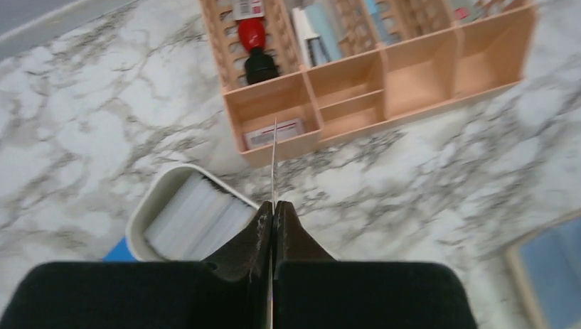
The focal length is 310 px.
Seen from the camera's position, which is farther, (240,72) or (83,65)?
(83,65)

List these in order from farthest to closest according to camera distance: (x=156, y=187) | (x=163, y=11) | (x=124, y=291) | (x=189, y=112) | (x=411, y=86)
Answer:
(x=163, y=11) > (x=189, y=112) > (x=411, y=86) > (x=156, y=187) > (x=124, y=291)

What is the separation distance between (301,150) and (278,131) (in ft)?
0.11

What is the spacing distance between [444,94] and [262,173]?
0.23 m

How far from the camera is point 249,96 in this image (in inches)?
12.17

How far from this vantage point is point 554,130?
0.37 meters

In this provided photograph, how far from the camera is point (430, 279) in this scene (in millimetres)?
32

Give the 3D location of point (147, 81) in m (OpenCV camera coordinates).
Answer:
(-0.182, -0.106, 0.393)

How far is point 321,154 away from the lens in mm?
373

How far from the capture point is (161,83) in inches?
15.45

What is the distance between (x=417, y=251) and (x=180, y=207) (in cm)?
26.6

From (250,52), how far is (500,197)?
340 millimetres

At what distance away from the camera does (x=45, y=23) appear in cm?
41.0

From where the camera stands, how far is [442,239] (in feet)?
1.16

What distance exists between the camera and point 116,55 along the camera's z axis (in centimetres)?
40.0

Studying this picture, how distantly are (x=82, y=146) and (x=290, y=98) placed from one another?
0.871ft

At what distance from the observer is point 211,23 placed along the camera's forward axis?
358mm

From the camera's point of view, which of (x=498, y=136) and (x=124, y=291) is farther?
(x=498, y=136)

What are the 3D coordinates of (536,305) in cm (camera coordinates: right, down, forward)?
(25.8, 14.8, 31.5)

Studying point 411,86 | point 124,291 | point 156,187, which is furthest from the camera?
point 411,86

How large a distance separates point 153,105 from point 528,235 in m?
0.48

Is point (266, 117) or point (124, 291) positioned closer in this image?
point (124, 291)

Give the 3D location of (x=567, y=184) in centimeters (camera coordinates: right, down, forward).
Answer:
(33.0, 2.4, 36.0)
